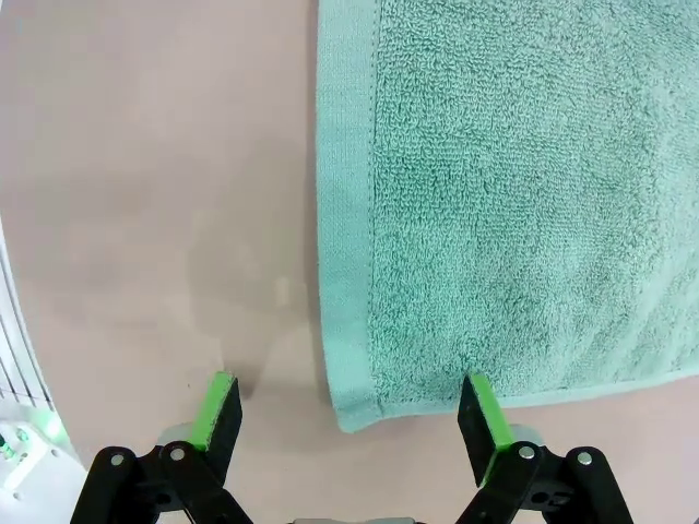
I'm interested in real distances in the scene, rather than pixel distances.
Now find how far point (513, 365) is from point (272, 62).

13.7 centimeters

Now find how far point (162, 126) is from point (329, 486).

16.3 centimeters

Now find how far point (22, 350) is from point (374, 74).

41.0 centimeters

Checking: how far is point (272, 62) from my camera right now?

10.2 centimeters

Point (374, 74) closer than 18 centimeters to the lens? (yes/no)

yes

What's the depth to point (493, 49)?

10.2 centimeters

